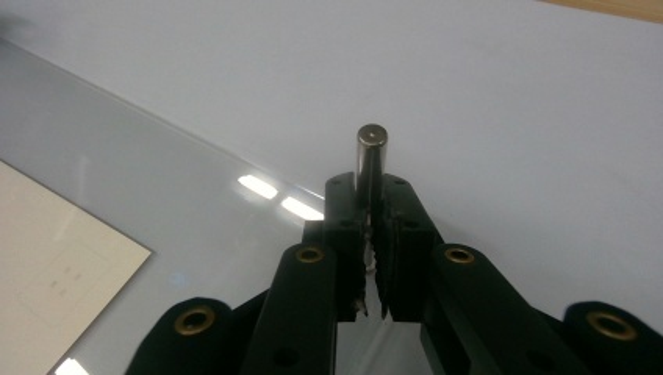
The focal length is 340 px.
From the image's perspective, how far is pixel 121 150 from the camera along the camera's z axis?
0.555 feet

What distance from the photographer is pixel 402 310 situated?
0.08 metres

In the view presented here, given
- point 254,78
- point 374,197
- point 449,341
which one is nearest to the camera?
point 449,341

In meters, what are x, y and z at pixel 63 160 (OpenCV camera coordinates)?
(-0.134, -0.013, 0.169)

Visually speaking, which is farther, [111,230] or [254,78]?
[254,78]

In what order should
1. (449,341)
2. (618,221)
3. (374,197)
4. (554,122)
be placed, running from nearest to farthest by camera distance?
1. (449,341)
2. (374,197)
3. (618,221)
4. (554,122)

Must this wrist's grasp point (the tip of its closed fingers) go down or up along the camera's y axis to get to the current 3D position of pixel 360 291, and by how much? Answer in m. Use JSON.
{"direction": "down", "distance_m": 0.019}

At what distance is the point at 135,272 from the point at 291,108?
0.10m

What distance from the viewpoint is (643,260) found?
11.8 centimetres

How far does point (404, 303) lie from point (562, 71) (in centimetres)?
16.7

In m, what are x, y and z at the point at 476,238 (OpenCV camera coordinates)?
(0.054, 0.019, 0.127)

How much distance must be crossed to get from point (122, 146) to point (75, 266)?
64 mm

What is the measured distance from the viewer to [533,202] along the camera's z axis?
13.4 centimetres

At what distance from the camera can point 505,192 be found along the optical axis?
137 millimetres

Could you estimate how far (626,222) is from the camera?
12.6cm

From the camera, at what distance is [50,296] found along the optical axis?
0.13 meters

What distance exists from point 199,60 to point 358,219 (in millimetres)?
175

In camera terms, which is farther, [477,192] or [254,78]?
[254,78]

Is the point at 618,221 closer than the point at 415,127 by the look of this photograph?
Yes

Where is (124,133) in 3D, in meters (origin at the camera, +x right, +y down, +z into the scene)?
(-0.108, -0.028, 0.176)

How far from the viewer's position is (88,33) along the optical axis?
23.8 cm

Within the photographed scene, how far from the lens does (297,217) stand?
139 millimetres

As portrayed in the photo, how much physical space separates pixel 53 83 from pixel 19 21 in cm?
10.4

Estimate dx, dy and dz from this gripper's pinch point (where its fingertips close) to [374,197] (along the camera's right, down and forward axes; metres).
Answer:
(0.003, -0.004, -0.023)

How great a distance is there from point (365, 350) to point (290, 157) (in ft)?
0.31

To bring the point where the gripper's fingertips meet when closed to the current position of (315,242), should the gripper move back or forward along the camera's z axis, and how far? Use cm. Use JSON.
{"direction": "back", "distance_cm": 3.3}

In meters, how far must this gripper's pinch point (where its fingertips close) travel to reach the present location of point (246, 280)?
0.05
